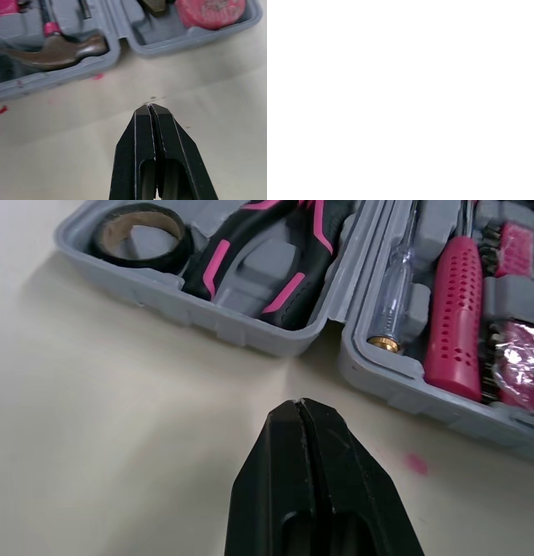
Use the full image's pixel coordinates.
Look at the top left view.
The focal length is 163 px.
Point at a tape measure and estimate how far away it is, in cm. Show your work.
Pixel: (211, 10)
Edges: (179, 14), (241, 14)
Size in pixels = 241 − 179 = 62 px
Physical size ≈ 5.3 cm
Depth = focal length × physical size / size in pixels = 163 × 5.3 / 62 = 13.9 cm
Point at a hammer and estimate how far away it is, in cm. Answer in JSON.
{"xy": [62, 47], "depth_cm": 12.5}
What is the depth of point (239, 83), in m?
0.146
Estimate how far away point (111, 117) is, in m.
0.134
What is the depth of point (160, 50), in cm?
13.4
